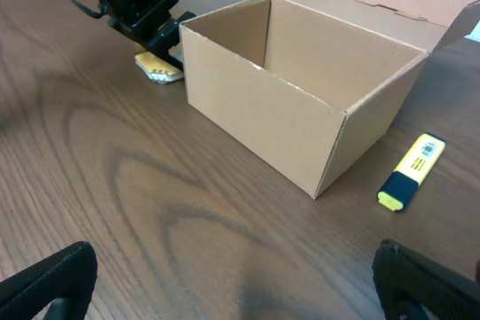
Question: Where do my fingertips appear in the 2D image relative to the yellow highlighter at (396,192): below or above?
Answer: below

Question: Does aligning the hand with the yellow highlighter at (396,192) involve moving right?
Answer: yes

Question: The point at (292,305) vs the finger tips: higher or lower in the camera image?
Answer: lower

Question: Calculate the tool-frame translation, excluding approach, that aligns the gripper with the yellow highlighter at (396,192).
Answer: right: 14.5 cm, down: 6.1 cm

